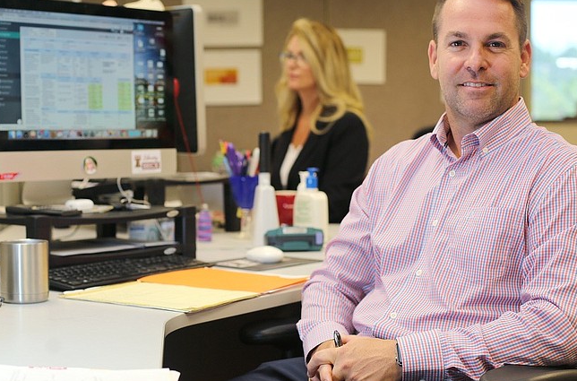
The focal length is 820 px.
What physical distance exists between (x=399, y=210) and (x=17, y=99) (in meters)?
0.89

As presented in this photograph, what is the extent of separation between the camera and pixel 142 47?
2.05m

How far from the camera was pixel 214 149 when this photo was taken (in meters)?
4.55

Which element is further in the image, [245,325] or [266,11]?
[266,11]

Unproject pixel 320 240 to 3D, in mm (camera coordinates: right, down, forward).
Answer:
(87, 137, 2226)

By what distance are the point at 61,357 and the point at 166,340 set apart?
1.16m

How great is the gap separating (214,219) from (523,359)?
156 cm

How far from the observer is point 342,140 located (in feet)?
10.9

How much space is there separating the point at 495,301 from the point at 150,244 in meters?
0.90

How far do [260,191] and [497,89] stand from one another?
0.92 m

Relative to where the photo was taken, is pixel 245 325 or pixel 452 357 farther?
pixel 245 325

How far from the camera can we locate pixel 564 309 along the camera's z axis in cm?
130

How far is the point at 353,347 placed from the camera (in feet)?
4.73

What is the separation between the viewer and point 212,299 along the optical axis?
5.08 ft

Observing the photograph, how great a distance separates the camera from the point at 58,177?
1.92 m

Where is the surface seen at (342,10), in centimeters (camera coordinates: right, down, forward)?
(30, -100, 455)

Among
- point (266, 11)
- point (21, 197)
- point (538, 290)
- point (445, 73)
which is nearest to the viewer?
point (538, 290)

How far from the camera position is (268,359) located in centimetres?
246

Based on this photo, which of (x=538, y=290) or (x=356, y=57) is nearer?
(x=538, y=290)

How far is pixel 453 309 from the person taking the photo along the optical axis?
1.45m

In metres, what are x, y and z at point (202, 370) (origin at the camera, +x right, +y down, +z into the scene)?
(-0.25, 0.53, 2.43)

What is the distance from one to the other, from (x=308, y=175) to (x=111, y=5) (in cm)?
73

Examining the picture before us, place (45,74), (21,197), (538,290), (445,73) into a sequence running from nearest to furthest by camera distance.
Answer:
(538,290) → (445,73) → (45,74) → (21,197)
